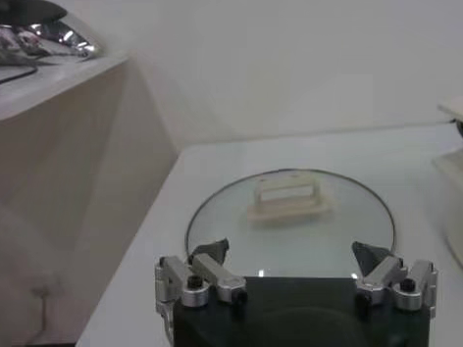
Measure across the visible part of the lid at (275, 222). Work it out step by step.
Actual span ≈ 28.3 cm
Endpoints: (192, 221), (394, 225)
Apparent span = √((394 − 192)² + (225 − 221)²) = 202 px
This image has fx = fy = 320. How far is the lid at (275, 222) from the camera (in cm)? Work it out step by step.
Distance from the camera = focal length × actual span ÷ apparent span = 320 × 28.3 ÷ 202 = 44.8 cm
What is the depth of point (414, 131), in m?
0.669
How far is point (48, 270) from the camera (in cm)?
89.9
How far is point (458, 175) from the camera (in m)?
0.284
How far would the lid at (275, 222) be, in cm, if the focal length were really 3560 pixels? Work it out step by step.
Distance from the camera = focal length × actual span ÷ apparent span = 3560 × 28.3 ÷ 202 = 498.8 cm
